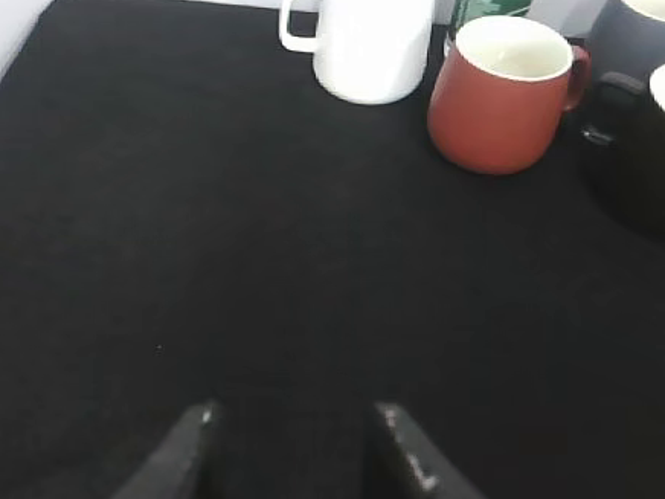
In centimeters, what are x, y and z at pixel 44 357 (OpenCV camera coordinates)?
(-15.2, 5.7, 38.7)

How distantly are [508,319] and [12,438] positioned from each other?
0.27 m

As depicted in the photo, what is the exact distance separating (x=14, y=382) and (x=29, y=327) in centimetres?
3.6

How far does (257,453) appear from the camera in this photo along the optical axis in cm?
36.3

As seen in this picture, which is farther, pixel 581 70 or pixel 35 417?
pixel 581 70

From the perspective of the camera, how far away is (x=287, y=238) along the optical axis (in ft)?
1.53

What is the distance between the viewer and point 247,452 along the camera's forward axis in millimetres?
363

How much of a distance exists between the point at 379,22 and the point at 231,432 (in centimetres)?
31.4

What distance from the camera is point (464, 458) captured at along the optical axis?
0.38 metres

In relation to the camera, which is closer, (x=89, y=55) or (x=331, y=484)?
(x=331, y=484)

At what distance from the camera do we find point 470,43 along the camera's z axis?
20.63 inches

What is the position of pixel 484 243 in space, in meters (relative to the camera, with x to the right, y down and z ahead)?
(0.095, -0.004, 0.482)

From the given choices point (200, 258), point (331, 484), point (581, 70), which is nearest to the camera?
point (331, 484)

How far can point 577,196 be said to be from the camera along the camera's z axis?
52.4cm

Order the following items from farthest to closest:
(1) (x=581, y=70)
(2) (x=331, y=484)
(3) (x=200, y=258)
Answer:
(1) (x=581, y=70), (3) (x=200, y=258), (2) (x=331, y=484)

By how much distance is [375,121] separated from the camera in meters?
0.56

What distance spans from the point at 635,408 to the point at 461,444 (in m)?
0.10

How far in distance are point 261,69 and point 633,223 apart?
295 mm

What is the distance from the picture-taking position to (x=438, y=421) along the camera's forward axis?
0.39m

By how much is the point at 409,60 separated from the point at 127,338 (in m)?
0.30

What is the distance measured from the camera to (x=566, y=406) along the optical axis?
0.40 metres

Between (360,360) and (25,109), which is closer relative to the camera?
(360,360)

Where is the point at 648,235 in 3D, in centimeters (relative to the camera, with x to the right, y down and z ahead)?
(20.2, -0.9, 50.2)
